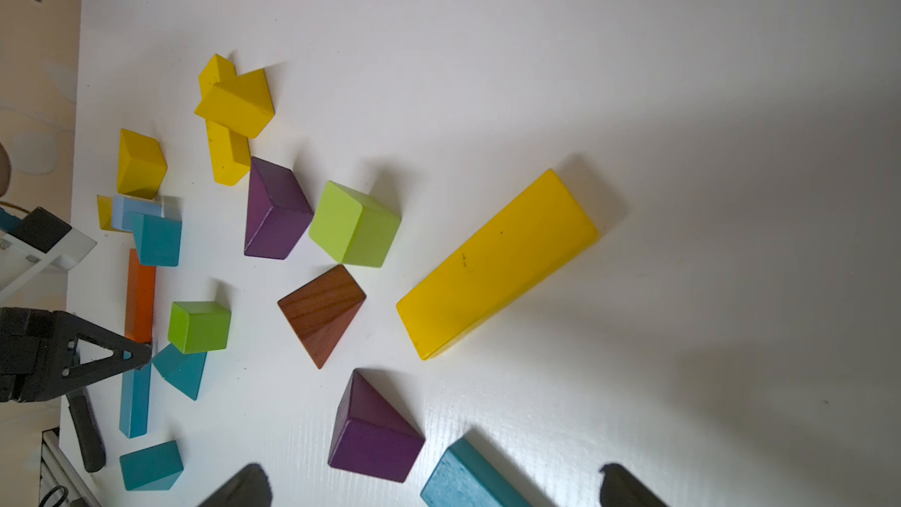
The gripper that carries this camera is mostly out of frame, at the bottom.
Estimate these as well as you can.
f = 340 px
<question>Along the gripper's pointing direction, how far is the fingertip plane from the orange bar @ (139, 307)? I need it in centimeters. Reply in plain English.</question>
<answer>The forward distance from the fingertips along the gripper's axis to the orange bar @ (139, 307) is 23.0 centimeters.</answer>
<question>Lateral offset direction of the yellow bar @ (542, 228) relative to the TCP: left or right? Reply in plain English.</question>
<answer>Relative to the gripper, the yellow bar @ (542, 228) is on the right.</answer>
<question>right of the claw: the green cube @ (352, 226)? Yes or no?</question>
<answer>No</answer>
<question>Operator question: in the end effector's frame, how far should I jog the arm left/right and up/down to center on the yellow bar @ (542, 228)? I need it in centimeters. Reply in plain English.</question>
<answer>The alignment correction needed for the yellow bar @ (542, 228) in the gripper's frame is 4.2 centimeters right and 5.2 centimeters up.</answer>
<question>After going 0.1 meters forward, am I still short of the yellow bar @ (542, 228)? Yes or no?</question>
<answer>No</answer>
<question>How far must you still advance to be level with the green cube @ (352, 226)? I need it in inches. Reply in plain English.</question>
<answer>The approach-axis offset between the TCP and the green cube @ (352, 226) is 3.6 inches.</answer>
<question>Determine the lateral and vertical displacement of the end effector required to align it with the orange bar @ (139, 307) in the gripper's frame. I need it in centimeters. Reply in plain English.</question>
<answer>The sideways and vertical offset from the gripper's axis to the orange bar @ (139, 307) is 29.3 centimeters left and 7.3 centimeters down.</answer>
